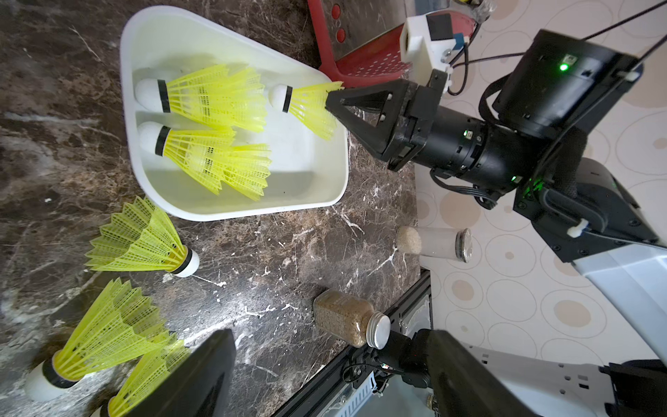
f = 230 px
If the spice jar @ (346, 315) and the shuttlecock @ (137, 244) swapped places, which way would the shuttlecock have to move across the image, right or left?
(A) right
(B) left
A
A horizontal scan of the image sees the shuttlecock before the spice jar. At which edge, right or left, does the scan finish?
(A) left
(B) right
B
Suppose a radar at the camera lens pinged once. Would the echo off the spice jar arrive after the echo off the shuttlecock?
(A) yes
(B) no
A
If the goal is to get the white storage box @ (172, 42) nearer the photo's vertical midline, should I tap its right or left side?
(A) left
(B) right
A
